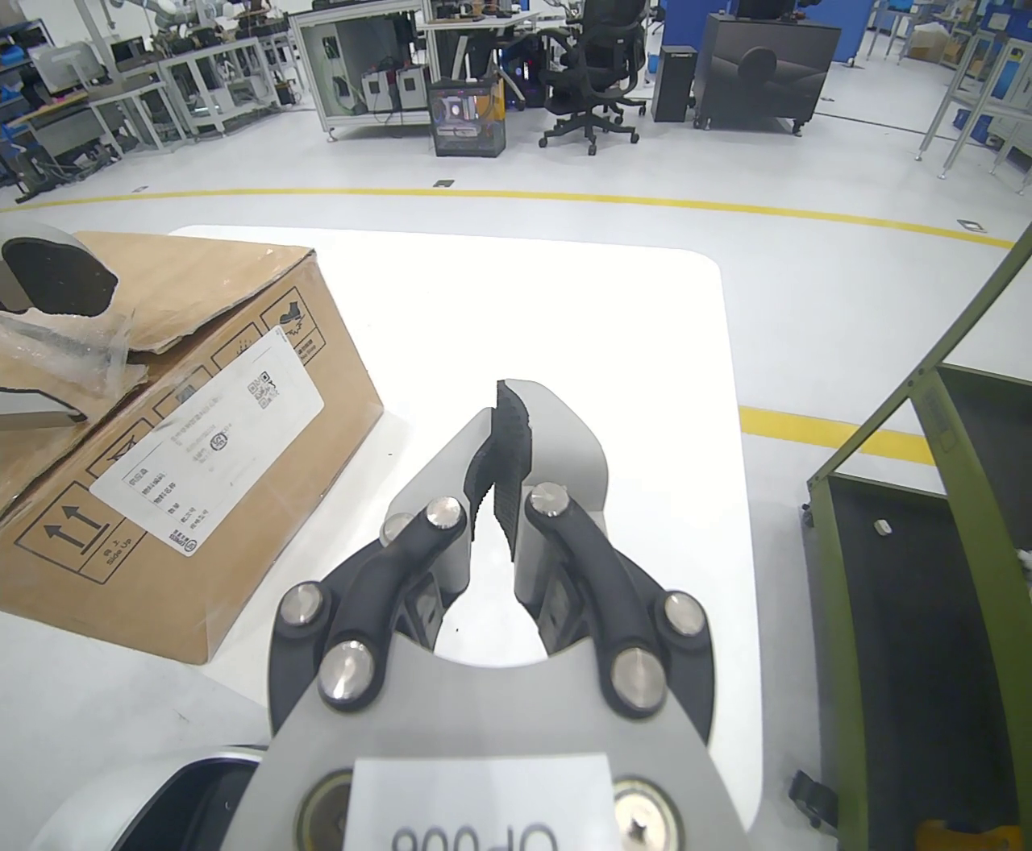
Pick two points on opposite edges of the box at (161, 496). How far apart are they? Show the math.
Actual span ~ 24.8 cm
Edge pixels: (106, 639), (259, 245)
Span in pixels = sqrt((259 - 106)**2 + (639 - 245)**2) = 423 px
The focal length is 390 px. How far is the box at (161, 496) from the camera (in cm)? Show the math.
Distance = focal length * actual span / span in pixels = 390 * 24.8 / 423 = 22.9 cm
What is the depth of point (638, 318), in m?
0.43
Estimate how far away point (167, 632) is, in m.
0.22
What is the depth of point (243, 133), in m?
3.78
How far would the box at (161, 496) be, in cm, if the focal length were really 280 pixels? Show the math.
Distance = focal length * actual span / span in pixels = 280 * 24.8 / 423 = 16.4 cm
